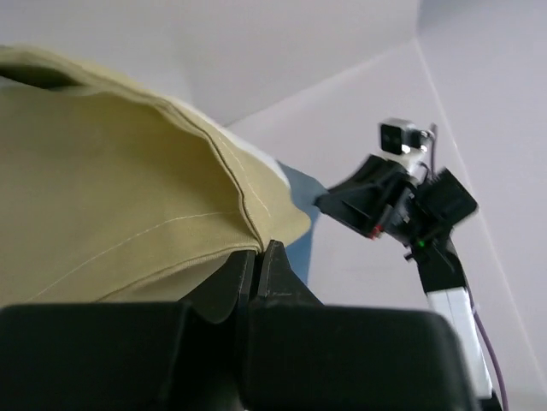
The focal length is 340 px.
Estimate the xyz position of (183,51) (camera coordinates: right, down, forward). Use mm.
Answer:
(-135, -234, 498)

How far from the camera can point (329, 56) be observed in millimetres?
674

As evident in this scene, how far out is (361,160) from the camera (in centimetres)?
82.0

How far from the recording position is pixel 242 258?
11.7 cm

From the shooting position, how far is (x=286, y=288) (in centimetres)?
8.9

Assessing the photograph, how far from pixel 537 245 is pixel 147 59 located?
87.2cm

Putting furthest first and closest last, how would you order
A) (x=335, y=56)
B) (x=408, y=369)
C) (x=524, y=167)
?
1. (x=524, y=167)
2. (x=335, y=56)
3. (x=408, y=369)

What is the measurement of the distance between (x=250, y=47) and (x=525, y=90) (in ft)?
2.013

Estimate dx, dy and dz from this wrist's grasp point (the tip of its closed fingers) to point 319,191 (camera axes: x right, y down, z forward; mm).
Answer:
(60, -37, 248)

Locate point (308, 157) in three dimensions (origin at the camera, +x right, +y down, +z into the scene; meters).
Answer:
(0.091, -0.132, 0.866)

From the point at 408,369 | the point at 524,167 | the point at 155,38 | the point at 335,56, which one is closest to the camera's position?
the point at 408,369

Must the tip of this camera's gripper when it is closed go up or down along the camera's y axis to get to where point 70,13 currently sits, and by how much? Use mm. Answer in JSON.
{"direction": "up", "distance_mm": 231}

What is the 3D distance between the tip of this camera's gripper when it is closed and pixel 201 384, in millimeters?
100

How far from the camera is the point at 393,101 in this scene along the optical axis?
0.779 m

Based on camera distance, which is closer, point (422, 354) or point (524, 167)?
point (422, 354)

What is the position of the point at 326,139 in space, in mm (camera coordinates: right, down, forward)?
(134, -172, 842)

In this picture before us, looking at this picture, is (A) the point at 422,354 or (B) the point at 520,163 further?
(B) the point at 520,163

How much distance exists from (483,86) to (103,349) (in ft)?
3.017

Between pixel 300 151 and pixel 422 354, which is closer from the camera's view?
pixel 422 354

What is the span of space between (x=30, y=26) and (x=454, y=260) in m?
0.588

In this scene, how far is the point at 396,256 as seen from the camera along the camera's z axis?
2.716 feet

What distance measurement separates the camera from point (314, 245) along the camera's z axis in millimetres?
900

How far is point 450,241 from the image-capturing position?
0.492m

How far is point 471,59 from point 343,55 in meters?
0.311

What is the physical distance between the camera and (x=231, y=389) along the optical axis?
68 mm

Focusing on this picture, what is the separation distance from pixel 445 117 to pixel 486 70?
0.444 feet

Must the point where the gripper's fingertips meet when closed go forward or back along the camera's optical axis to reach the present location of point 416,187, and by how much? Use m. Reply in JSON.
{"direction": "forward", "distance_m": 0.309}
